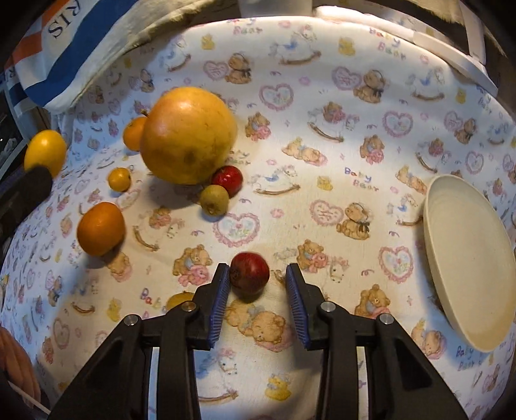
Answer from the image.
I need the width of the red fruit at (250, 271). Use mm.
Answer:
23
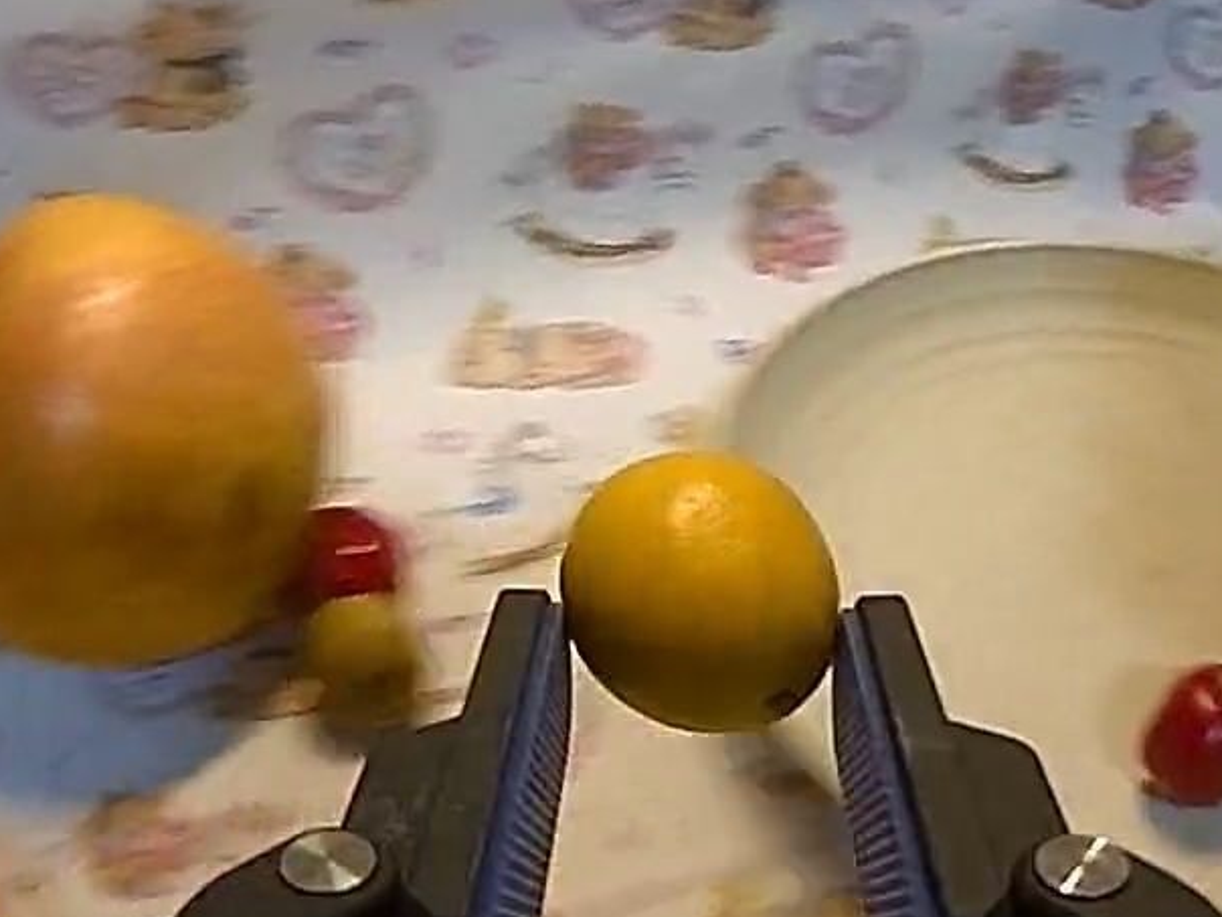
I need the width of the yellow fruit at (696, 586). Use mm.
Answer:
27
